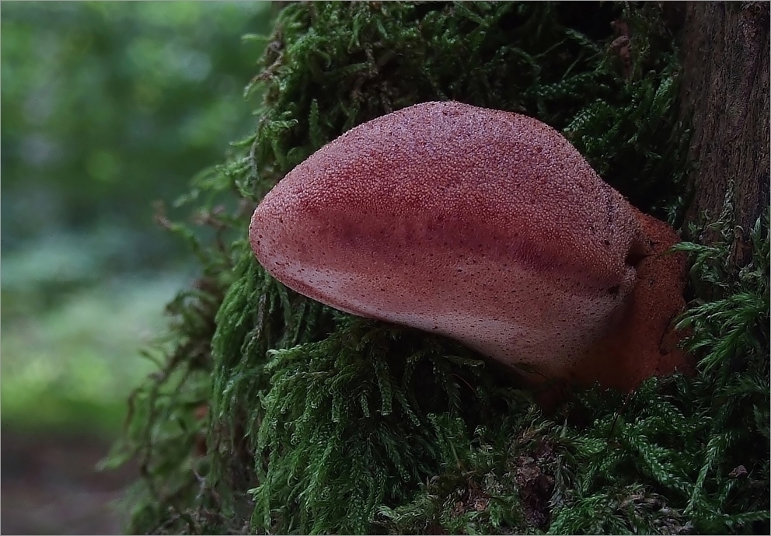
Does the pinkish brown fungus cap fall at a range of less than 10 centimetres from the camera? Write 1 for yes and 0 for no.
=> 0
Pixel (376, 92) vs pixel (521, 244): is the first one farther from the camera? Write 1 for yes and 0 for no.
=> 1
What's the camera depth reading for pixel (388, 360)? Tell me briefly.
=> 31 centimetres, roughly.
